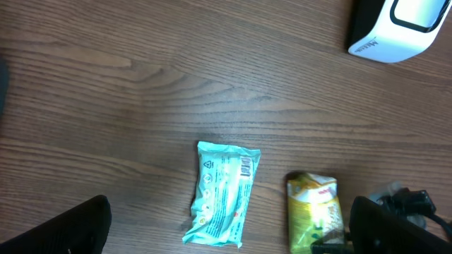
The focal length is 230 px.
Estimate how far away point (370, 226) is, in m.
0.076
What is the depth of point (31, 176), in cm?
26.6
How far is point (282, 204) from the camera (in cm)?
32.7
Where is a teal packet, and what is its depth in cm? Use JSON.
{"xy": [228, 161], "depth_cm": 28.7}
